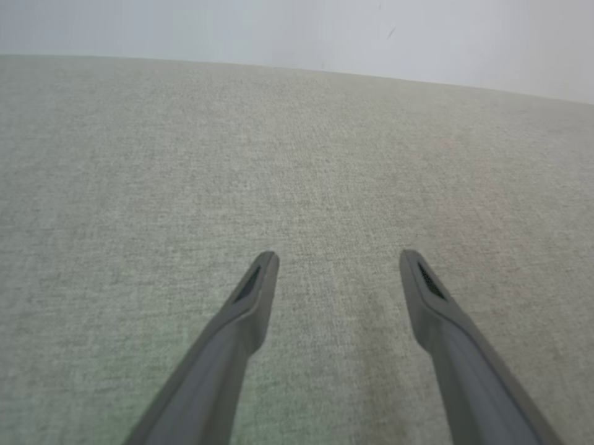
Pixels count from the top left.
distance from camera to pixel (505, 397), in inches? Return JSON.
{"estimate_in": 2.0}
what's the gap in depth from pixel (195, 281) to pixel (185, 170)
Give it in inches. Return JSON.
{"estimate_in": 1.6}
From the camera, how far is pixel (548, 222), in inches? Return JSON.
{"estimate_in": 6.2}
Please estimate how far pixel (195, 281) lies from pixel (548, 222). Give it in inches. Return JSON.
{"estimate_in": 7.4}
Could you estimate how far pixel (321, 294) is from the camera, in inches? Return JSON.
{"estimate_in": 4.6}
